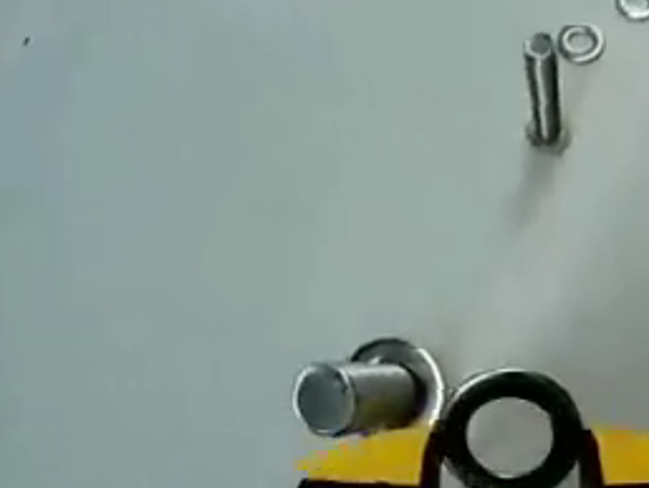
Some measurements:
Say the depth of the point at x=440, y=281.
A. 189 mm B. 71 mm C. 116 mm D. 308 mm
A. 189 mm
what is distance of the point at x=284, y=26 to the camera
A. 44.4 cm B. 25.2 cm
B. 25.2 cm
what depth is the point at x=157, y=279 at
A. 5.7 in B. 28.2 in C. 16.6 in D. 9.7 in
D. 9.7 in
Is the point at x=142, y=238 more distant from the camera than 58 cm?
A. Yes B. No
B. No
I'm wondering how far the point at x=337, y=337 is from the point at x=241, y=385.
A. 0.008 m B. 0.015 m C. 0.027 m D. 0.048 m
D. 0.048 m
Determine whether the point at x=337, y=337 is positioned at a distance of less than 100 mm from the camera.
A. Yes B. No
B. No
